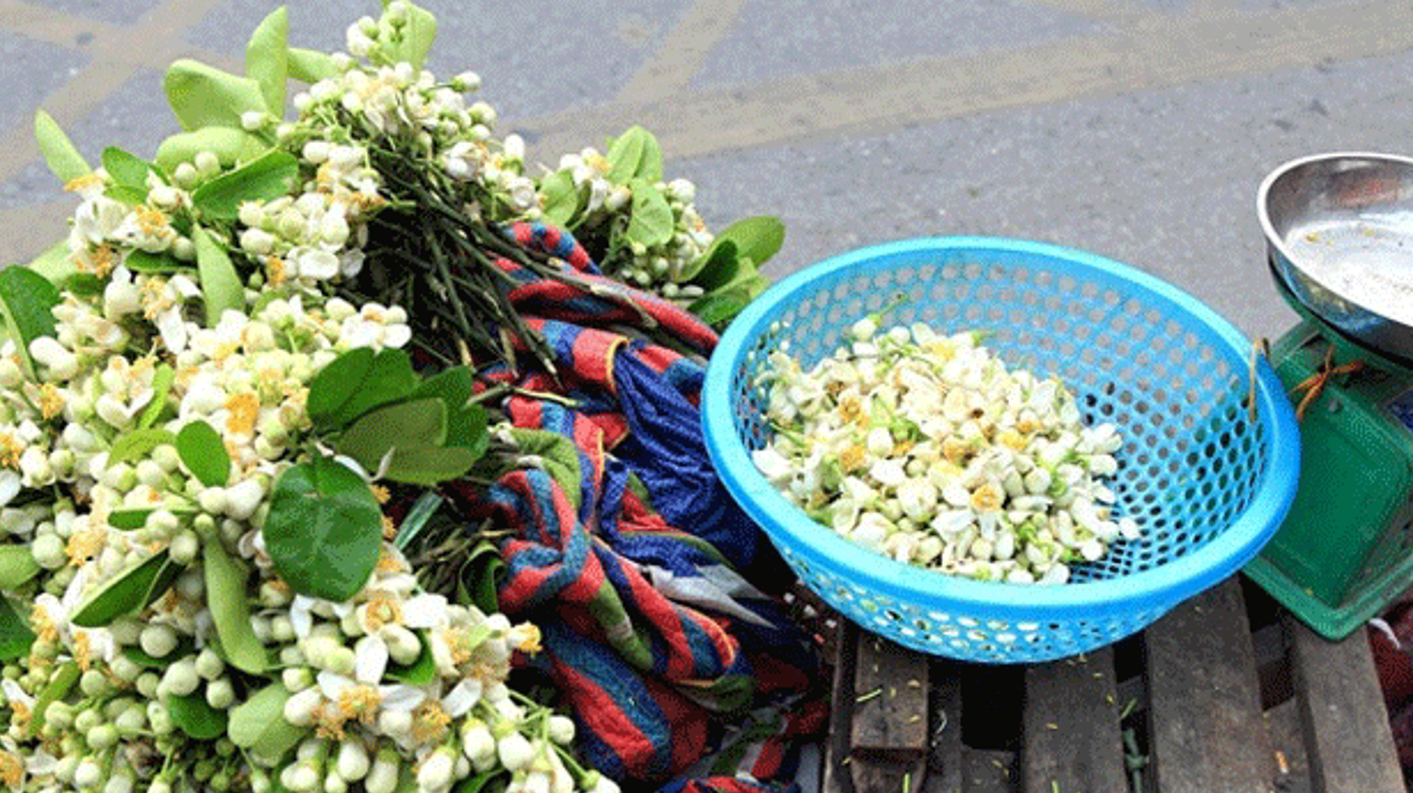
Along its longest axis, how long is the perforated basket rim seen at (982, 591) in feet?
1.2 ft
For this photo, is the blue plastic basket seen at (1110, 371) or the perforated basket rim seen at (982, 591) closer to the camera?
the perforated basket rim
